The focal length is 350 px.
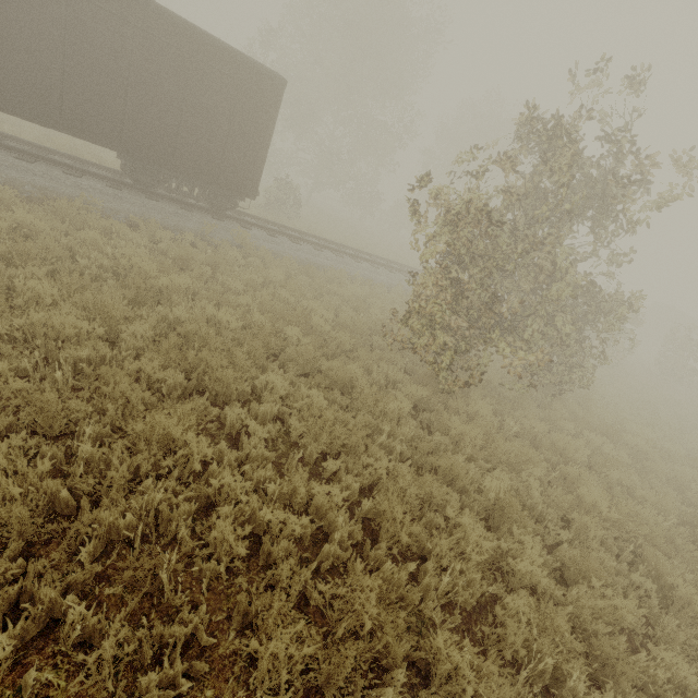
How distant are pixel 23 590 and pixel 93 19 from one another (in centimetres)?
1203

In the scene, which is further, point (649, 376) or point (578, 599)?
point (649, 376)

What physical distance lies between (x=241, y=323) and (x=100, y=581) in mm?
4763

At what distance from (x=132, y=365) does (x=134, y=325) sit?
1.33 meters

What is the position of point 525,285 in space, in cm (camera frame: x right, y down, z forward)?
(396, -143, 784)

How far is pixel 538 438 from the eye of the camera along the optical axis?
26.5ft

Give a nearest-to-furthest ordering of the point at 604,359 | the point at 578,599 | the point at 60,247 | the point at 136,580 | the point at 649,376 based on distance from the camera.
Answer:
the point at 136,580 → the point at 578,599 → the point at 60,247 → the point at 604,359 → the point at 649,376

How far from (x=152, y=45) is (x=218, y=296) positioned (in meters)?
7.25

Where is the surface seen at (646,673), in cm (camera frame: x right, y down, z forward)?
(329, 360, 387)

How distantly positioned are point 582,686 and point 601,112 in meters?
10.3

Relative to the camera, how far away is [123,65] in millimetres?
9102

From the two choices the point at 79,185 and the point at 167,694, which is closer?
the point at 167,694

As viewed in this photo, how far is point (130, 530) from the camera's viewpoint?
3.26m

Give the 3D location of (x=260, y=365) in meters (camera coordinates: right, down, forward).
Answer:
(-1.62, 0.31, 6.34)

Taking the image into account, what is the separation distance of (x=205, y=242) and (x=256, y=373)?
21.1 feet

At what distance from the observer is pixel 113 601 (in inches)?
112

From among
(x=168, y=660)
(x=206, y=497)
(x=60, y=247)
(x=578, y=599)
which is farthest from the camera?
(x=60, y=247)

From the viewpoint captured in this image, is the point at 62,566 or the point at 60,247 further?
the point at 60,247

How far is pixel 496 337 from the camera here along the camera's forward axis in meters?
7.87

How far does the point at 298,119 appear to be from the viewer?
83.3 ft

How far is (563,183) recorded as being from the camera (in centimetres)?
657

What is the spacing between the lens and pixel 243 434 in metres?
4.64

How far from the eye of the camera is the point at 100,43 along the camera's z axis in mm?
8727
